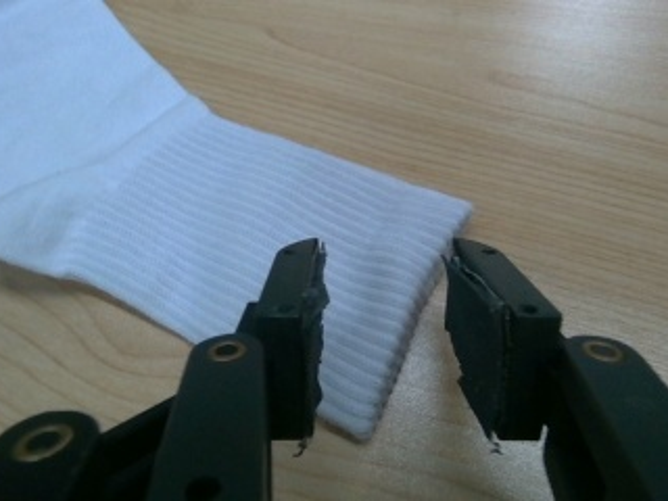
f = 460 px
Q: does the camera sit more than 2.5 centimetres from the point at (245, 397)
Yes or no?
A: yes
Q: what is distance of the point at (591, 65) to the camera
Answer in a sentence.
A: From the viewpoint of this photo, the point at (591, 65) is 15.8 centimetres away.
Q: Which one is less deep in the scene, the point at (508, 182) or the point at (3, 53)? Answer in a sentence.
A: Of the point at (508, 182) and the point at (3, 53), the one in front from the camera's view is the point at (508, 182).
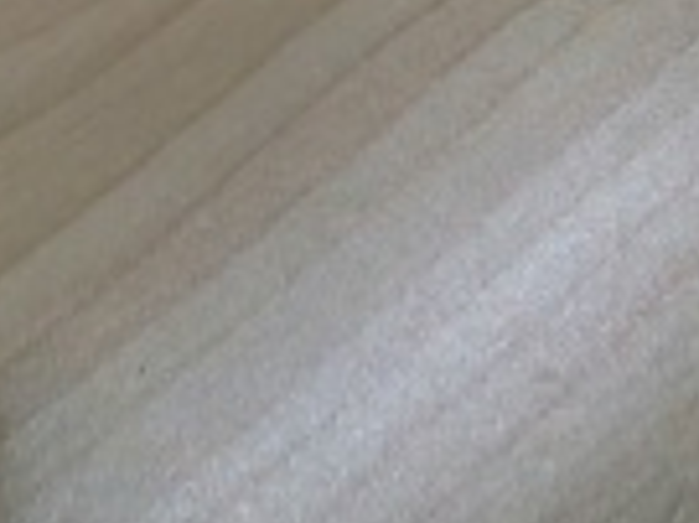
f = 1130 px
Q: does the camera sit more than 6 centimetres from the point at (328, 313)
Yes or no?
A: yes
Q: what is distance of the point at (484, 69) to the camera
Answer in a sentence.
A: From the viewpoint of this photo, the point at (484, 69) is 12.6 centimetres away.
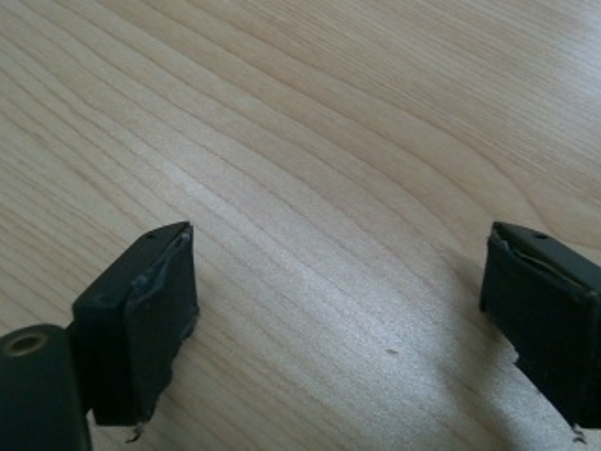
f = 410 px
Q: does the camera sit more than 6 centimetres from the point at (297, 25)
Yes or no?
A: yes
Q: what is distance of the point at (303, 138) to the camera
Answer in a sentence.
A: From the viewpoint of this photo, the point at (303, 138) is 12.8 centimetres away.
